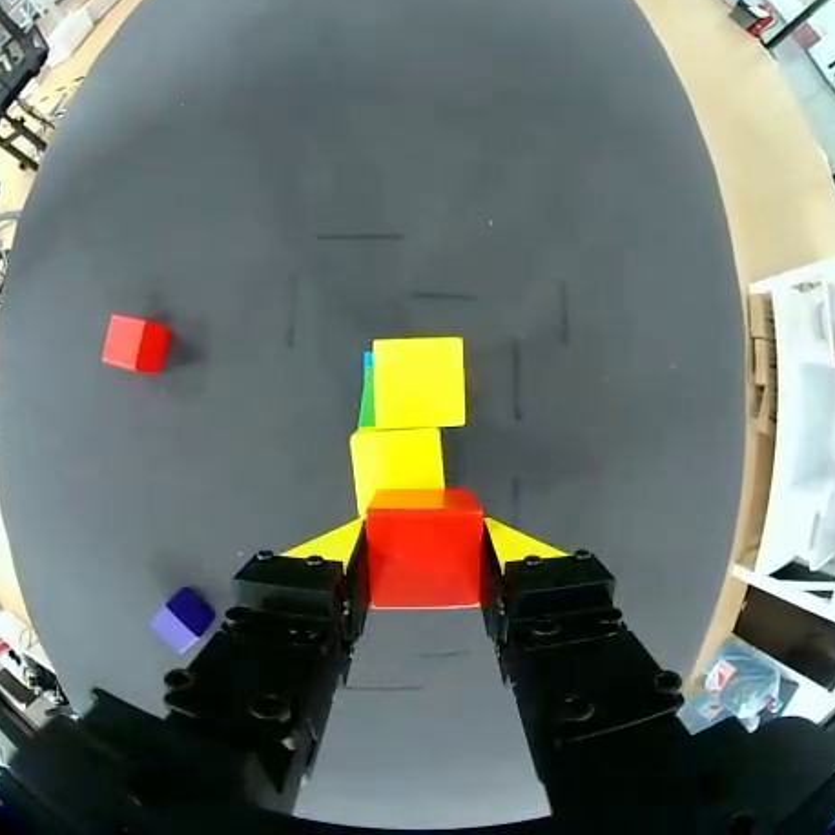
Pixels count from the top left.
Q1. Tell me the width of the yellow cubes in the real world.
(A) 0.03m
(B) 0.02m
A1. (A) 0.03m

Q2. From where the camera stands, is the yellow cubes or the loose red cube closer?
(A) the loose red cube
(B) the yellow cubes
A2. (B) the yellow cubes

